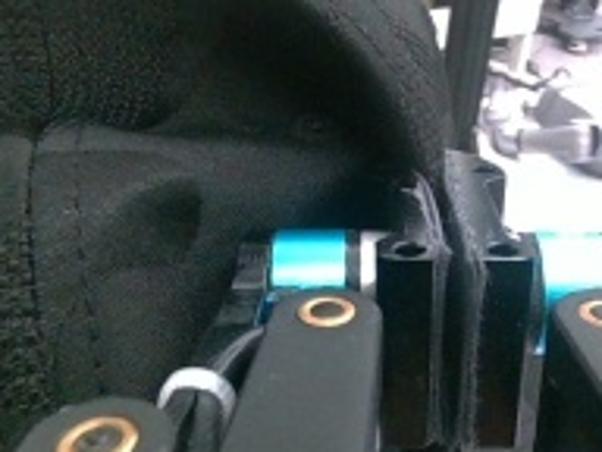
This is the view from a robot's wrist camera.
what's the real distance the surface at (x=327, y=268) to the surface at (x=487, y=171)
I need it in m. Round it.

~0.04 m

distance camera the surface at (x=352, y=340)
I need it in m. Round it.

~0.07 m

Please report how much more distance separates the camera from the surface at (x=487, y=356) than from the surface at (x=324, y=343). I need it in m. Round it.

~0.02 m

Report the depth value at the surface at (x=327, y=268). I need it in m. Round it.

~0.09 m

